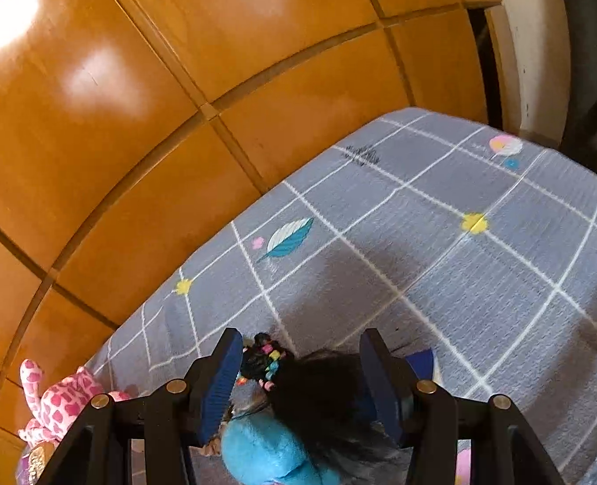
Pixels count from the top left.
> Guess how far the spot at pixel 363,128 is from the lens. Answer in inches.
17.5
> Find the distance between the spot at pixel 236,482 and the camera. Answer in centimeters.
16.5
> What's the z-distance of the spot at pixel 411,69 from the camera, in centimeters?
47.4
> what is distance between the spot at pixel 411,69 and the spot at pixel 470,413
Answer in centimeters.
63.6
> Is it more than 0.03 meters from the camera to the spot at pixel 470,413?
Yes
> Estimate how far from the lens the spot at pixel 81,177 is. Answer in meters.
0.301
